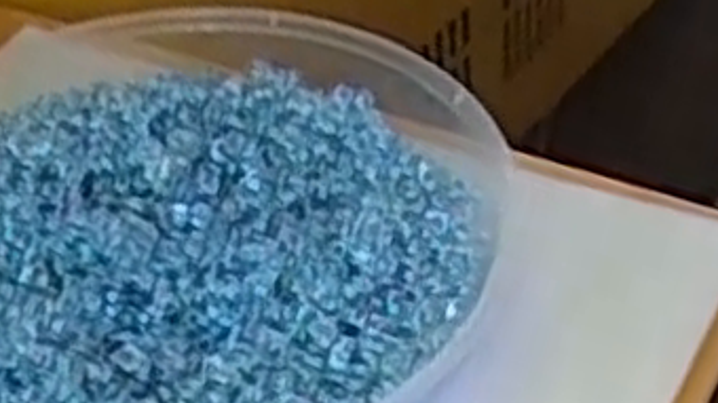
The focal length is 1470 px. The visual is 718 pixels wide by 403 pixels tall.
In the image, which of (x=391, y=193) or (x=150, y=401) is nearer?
(x=150, y=401)

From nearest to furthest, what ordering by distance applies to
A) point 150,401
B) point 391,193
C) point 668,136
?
point 150,401
point 391,193
point 668,136

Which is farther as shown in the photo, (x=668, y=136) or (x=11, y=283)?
(x=668, y=136)

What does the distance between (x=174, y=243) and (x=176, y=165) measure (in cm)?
3.7

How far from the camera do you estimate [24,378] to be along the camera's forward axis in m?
0.466

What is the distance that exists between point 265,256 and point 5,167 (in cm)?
9.7

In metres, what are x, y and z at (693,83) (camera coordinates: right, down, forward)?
(0.340, -0.120, 1.485)

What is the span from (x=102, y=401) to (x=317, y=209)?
11.3cm

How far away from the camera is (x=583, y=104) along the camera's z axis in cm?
155.0

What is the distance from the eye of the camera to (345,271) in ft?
1.650

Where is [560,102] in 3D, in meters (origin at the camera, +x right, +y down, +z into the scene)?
(0.213, -0.105, 1.550)

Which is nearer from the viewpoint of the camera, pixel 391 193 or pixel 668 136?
pixel 391 193

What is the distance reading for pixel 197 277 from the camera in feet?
1.662

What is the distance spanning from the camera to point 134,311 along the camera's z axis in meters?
0.492

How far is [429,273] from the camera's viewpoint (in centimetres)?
50.0

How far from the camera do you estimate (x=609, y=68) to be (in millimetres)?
1491

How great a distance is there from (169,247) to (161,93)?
7.6 cm

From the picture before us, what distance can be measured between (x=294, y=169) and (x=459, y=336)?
11.2 cm

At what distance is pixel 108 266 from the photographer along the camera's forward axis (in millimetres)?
499

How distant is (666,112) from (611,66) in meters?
0.090

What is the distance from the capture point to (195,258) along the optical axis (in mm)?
511

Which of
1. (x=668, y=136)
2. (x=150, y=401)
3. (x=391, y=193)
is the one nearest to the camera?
(x=150, y=401)

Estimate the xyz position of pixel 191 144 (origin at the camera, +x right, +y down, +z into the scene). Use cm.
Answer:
(-6.2, -2.1, 55.1)
